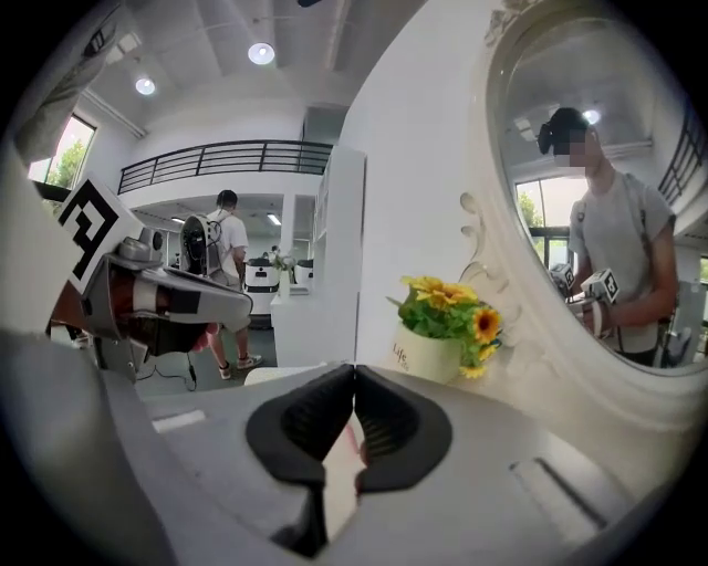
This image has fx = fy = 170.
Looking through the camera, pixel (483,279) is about 241 millimeters away.
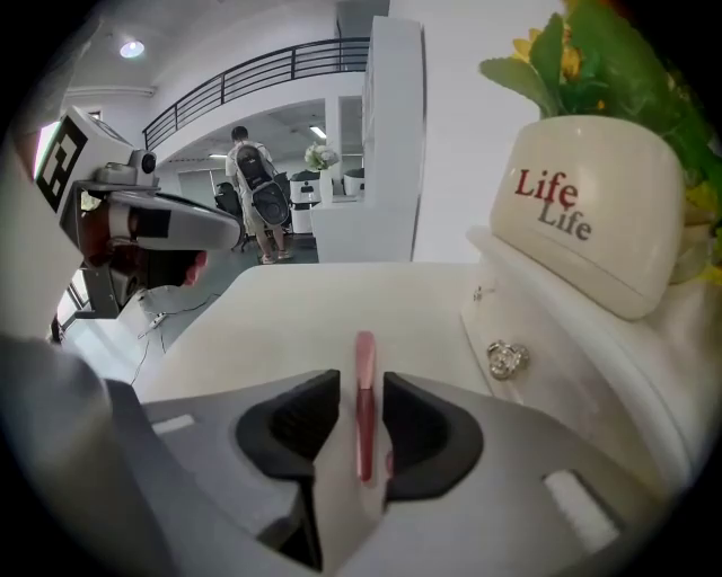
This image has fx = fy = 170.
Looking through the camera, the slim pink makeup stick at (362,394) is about 112 millimeters away.
